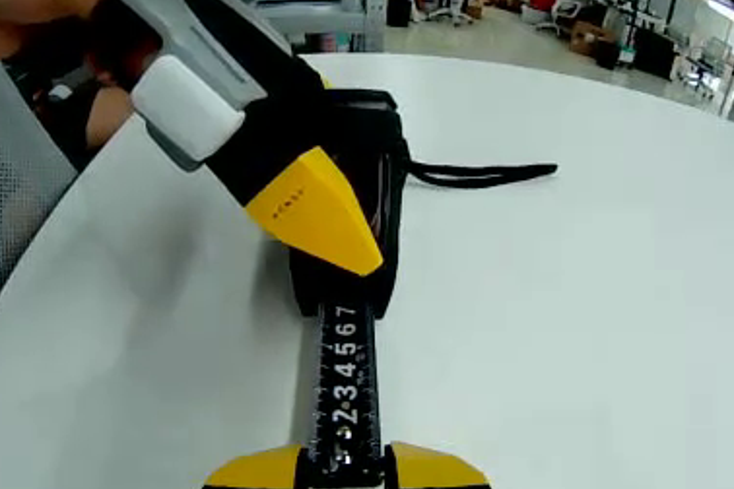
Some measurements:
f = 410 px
### Can you tell how far the black tape measure seen at (346,447) is from the camera (meters)? Roughly is fine. Return JSON.
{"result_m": 0.11}

### Let's figure out how wide the black tape measure seen at (346,447) is. Report lengths in meters. Roughly is fine. Return JSON.
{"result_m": 0.02}

